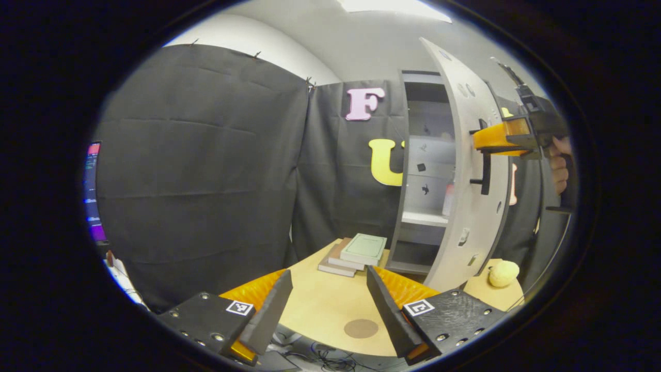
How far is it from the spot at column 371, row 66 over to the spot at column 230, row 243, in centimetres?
297 cm
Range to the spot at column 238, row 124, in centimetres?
81 cm
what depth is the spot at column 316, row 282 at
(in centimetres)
58 cm
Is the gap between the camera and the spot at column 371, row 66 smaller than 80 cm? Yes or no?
no
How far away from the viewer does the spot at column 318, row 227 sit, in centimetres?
113 cm
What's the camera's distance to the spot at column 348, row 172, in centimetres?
105 cm
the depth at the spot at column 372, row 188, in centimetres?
98 cm
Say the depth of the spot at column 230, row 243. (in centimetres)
80 cm
